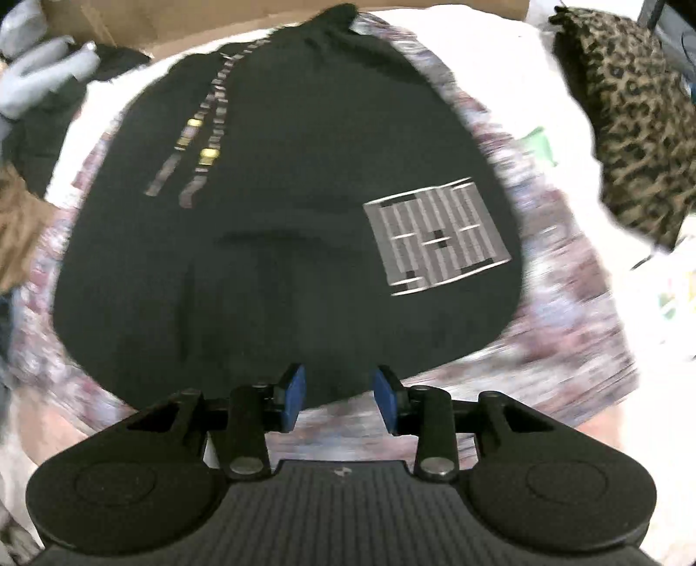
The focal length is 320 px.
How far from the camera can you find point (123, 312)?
27.0 cm

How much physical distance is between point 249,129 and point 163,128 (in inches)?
5.09

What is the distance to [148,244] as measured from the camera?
0.926 ft

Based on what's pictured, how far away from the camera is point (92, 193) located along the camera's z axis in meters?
0.319

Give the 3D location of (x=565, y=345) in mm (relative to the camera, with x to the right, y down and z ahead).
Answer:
(176, 39, 214)

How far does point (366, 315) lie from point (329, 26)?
378mm

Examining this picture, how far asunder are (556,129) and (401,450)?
0.339m

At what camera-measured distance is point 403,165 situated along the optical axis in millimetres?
263

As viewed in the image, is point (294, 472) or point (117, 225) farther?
point (117, 225)

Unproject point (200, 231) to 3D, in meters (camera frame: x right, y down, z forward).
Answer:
(-0.135, -0.060, 0.276)

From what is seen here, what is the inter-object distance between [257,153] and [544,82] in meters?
0.342

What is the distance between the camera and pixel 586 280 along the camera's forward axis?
0.721 ft

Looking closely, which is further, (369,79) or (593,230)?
(369,79)

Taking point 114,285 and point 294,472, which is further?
point 114,285

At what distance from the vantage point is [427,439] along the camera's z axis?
0.067 meters

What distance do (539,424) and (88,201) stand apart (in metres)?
0.492

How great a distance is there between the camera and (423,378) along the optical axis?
226 mm

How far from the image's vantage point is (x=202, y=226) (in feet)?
0.907

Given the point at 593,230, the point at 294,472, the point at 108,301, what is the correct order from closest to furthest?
the point at 294,472, the point at 593,230, the point at 108,301

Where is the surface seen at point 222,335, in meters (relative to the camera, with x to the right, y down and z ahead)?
(-0.101, 0.033, 0.252)

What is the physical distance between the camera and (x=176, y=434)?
62 mm

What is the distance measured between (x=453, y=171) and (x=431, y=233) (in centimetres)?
6.6

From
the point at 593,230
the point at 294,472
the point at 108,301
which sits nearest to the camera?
the point at 294,472
